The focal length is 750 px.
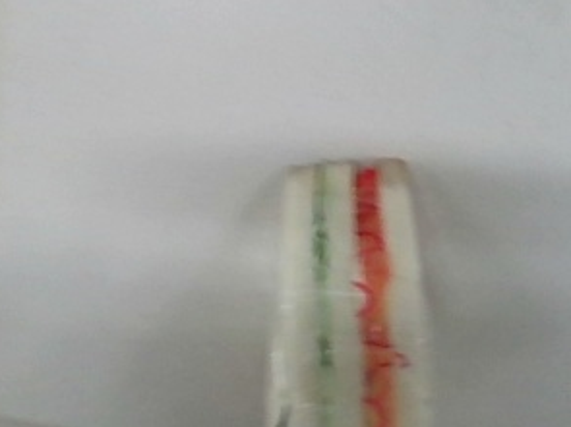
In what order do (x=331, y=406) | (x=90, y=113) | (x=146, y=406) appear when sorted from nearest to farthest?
(x=331, y=406) < (x=90, y=113) < (x=146, y=406)

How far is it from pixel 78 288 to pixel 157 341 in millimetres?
43

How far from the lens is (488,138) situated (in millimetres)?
313

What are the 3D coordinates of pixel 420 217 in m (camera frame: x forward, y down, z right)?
(0.321, 0.002, 0.057)

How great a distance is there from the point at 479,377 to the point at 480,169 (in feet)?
0.32

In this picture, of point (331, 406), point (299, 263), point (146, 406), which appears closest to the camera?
point (331, 406)

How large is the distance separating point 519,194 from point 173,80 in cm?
15.0

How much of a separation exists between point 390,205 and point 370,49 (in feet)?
0.21

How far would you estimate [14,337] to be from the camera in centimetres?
33.7

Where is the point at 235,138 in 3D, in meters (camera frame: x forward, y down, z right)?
(0.312, -0.031, -0.021)

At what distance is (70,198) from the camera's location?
31.9cm

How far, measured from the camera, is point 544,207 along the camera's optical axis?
0.32 metres

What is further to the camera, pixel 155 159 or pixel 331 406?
pixel 155 159

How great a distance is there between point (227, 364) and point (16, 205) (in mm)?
118

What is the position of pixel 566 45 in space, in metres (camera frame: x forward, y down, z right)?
(0.303, -0.065, 0.108)

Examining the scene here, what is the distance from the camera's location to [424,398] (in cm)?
27.4

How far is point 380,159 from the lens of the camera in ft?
1.03

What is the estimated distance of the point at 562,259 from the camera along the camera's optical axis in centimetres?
32.7

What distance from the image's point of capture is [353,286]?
272mm

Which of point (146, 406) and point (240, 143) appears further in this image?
point (146, 406)

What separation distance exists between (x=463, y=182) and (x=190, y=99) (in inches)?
4.63

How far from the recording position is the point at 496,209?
0.32 meters

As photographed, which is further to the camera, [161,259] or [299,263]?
[161,259]
